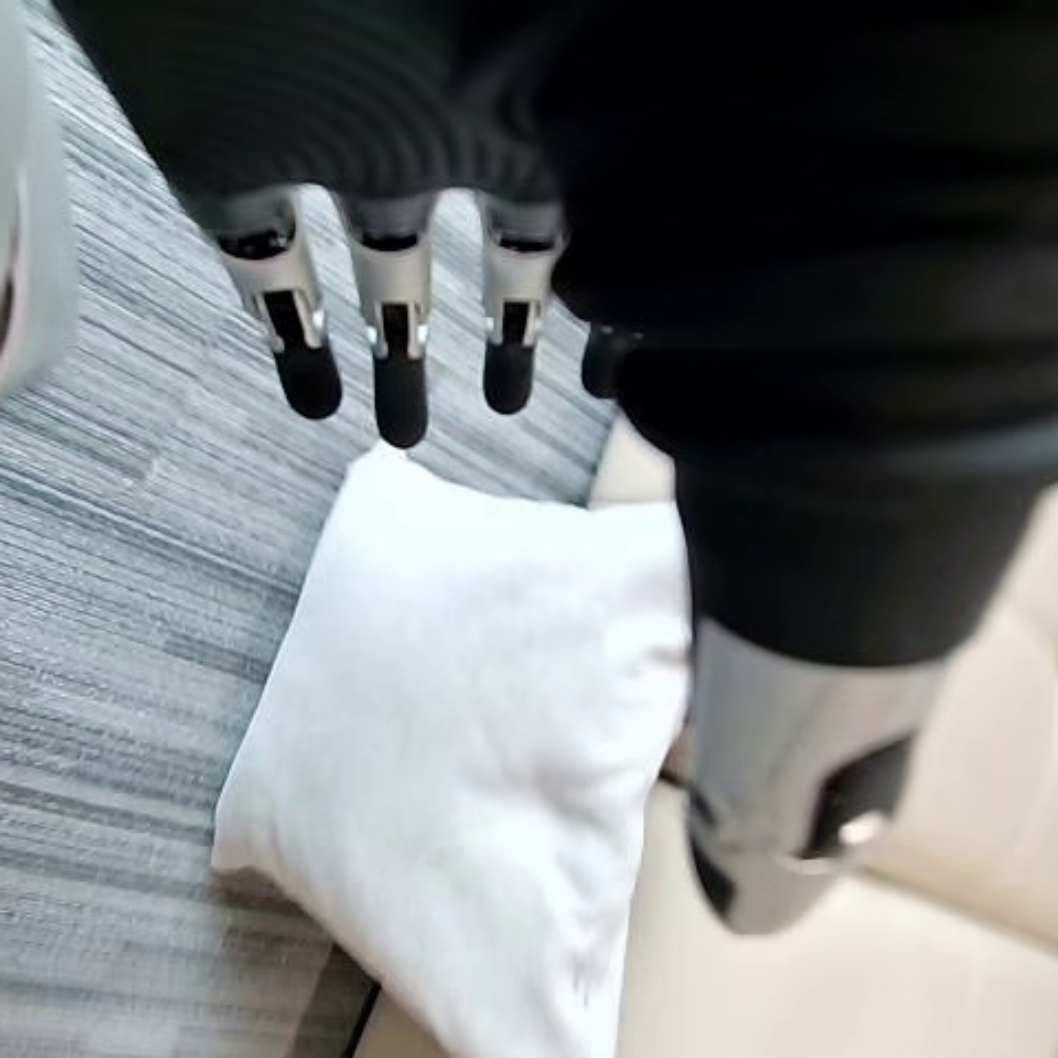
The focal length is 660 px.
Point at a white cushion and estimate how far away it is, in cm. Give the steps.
Position in the image: (461, 739)
Endpoints: (401, 1003), (502, 499)
Span in the image = sqrt((502 - 401)^2 + (1003 - 499)^2) = 514 px
Real span ≈ 32.8 cm
Depth = focal length * real span / span in the image = 660 * 32.8 / 514 = 42.1 cm
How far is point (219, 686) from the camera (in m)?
0.59
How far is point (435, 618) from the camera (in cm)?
45.4
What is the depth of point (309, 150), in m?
0.07
